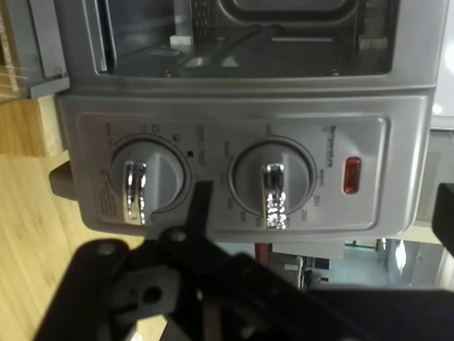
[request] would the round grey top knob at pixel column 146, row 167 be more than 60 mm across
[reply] No
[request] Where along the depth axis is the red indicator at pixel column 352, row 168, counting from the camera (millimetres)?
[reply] I'd say 191 mm.
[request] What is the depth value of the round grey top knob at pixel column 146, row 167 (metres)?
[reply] Close to 0.181 m.
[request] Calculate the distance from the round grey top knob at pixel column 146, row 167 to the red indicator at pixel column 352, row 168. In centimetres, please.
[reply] It comes to 9.5 cm.
